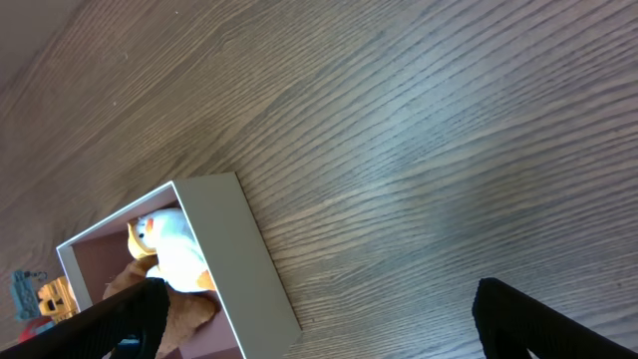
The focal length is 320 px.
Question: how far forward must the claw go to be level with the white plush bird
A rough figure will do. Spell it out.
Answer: Twenty-one centimetres

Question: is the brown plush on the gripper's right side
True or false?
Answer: False

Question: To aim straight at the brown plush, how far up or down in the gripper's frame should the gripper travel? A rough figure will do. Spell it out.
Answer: Down by twenty-one centimetres

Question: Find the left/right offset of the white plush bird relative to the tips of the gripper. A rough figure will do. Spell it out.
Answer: Left by sixteen centimetres

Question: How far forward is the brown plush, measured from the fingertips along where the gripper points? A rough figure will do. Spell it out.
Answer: Nineteen centimetres

